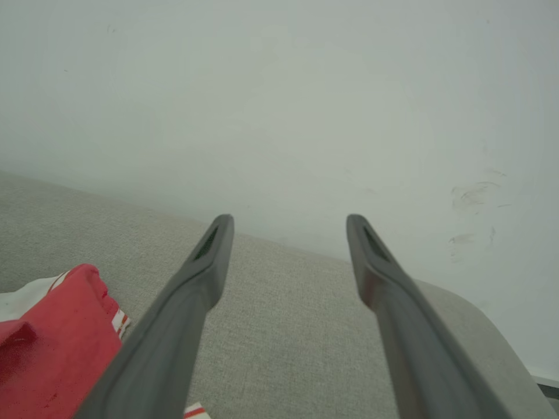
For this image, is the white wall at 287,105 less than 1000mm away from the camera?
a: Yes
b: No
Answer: a
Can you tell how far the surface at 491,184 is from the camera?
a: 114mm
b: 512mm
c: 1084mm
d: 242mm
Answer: b
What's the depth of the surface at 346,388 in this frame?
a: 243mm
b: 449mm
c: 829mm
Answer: a
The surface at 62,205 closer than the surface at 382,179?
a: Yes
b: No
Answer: a
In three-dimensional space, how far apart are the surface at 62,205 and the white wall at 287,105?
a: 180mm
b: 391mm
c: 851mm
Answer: b
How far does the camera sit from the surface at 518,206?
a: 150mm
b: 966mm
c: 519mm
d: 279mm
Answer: c
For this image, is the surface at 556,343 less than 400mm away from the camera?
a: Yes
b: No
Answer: b
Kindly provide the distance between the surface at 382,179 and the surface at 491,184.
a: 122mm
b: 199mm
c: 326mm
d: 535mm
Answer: b
